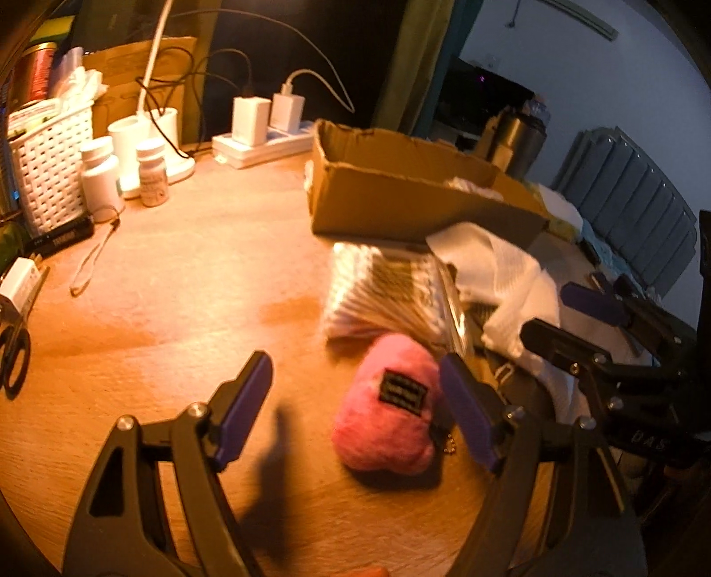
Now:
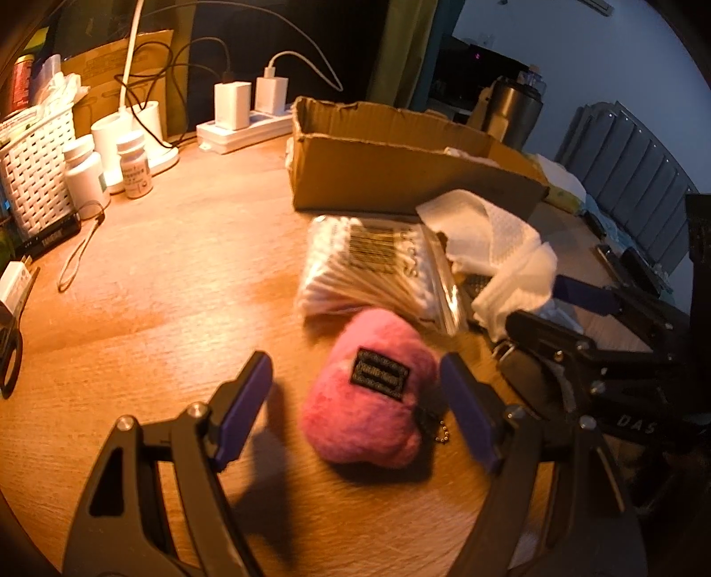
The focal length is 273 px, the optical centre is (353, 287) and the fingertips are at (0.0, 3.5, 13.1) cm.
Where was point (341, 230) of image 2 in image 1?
[363, 258]
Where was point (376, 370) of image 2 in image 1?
[399, 389]
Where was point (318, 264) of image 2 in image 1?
[343, 291]
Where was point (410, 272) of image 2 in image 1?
[426, 301]
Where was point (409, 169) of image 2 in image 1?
[422, 202]
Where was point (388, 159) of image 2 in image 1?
[405, 191]
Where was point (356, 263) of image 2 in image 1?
[378, 292]
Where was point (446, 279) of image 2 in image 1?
[455, 307]
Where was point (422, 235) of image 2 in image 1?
[435, 266]
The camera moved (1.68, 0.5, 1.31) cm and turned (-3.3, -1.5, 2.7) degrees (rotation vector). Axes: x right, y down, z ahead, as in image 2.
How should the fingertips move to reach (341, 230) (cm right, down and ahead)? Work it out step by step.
Same point in image 1: (363, 258)
Lens distortion: small
Corrected for the turn = (363, 258) rotated by (3.3, 1.5, -2.7) degrees = (369, 241)
Parallax in x = 369 − 341 = 28 px
Pixels from centre = 369 − 353 = 16 px
Depth = (focal length × move right − pixels from centre × move ahead) / parallax = (273 × 1.68 − 16 × 1.31) / 28 = (458.64 − 20.96) / 28 = 437.68 / 28 = 15.6 cm
Right of the camera = (x − centre x) × depth / focal length = (341 − 353) × 15.6 / 273 = -0.7 cm
Down from the camera = (y − centre y) × depth / focal length = (230 − 287) × 15.6 / 273 = -3.3 cm
From the fingertips = (right, down, depth) − fingertips = (-0.7, -3.3, 15.6) − (0.0, 3.5, 13.1) = (-0.7, -6.8, 2.5) cm
Is that point where the fingertips would close? no
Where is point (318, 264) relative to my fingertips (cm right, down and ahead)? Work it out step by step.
Same point in image 1: (343, 291)
Lens distortion: small
Corrected for the turn = (343, 291) rotated by (3.3, 1.5, -2.7) degrees = (350, 276)
Parallax in x = 350 − 318 = 32 px
Pixels from centre = 350 − 353 = -3 px
Depth = (focal length × move right − pixels from centre × move ahead) / parallax = (273 × 1.68 − (-3) × 1.31) / 32 = (458.64 − (-3.93)) / 32 = 462.57 / 32 = 14.5 cm
Right of the camera = (x − centre x) × depth / focal length = (318 − 353) × 14.5 / 273 = -1.9 cm
Down from the camera = (y − centre y) × depth / focal length = (264 − 287) × 14.5 / 273 = -1.2 cm
From the fingertips = (right, down, depth) − fingertips = (-1.9, -1.2, 14.5) − (0.0, 3.5, 13.1) = (-1.9, -4.7, 1.4) cm
Is that point where the fingertips would close? no
